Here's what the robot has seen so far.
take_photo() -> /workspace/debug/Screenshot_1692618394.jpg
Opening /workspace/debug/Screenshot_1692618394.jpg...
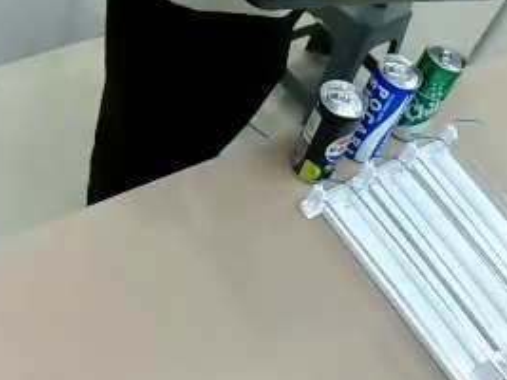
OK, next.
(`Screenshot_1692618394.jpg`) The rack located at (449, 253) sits seventy-five centimetres from the camera.
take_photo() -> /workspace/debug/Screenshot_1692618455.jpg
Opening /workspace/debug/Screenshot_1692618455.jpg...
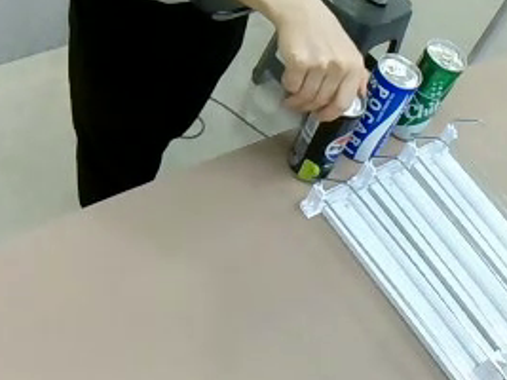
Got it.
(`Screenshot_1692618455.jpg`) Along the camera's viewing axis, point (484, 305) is seventy-three centimetres out.
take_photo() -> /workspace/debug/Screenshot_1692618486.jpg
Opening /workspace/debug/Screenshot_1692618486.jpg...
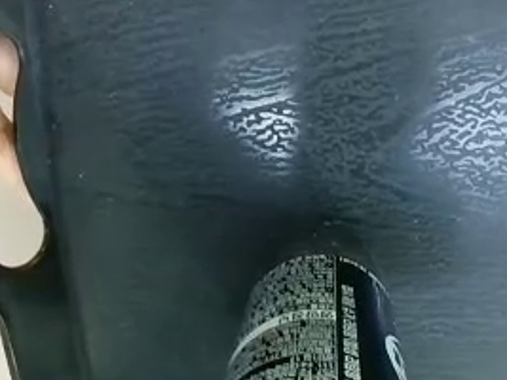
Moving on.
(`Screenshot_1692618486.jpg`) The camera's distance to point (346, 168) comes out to twenty-four centimetres.
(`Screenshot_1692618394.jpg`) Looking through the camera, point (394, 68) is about seventy-three centimetres away.
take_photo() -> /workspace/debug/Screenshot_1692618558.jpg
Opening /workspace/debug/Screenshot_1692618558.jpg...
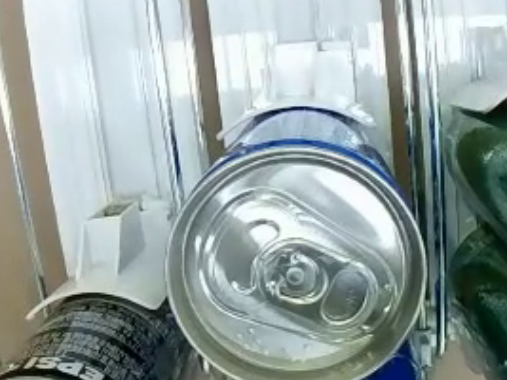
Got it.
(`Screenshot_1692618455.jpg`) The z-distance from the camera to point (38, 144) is one hundred seventy-seven centimetres.
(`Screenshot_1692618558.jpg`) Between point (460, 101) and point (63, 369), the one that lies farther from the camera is point (460, 101).
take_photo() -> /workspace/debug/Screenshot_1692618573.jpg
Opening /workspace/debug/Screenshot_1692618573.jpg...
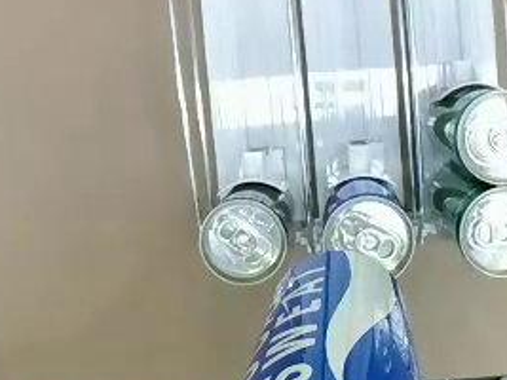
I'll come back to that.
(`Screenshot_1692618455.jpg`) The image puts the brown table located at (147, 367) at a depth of sixty centimetres.
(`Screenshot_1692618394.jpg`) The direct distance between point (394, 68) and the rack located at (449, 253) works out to twenty-two centimetres.
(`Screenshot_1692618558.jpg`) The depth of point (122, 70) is twenty-six centimetres.
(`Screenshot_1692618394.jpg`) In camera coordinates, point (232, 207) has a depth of seventy-two centimetres.
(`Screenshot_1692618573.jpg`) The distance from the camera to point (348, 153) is fifty centimetres.
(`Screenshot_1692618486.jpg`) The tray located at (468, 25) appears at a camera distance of twenty-two centimetres.
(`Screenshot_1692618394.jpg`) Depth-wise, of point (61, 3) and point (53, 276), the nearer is point (53, 276).
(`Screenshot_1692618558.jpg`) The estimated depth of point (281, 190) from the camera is thirteen centimetres.
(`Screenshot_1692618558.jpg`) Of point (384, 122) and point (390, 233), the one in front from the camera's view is point (390, 233).
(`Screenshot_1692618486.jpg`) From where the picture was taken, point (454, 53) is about twenty-two centimetres away.
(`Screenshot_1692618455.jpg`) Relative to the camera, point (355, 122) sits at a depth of seventy centimetres.
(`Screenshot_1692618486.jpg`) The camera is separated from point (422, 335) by twenty-five centimetres.
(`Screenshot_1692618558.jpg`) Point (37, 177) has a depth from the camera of twenty-eight centimetres.
